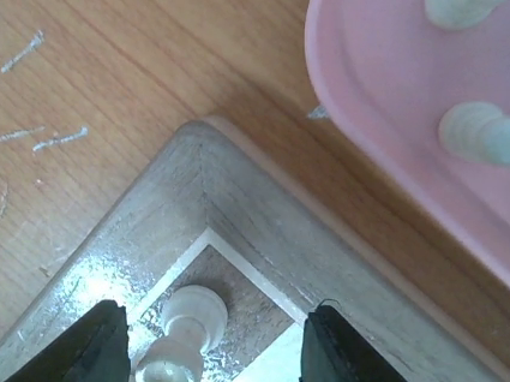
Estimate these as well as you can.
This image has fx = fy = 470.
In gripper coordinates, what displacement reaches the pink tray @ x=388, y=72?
Right: 0.045 m; up: 0.038 m; forward: 0.056 m.
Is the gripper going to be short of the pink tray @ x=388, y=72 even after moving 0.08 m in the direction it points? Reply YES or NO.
NO.
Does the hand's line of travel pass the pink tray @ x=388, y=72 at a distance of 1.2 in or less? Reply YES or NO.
NO.
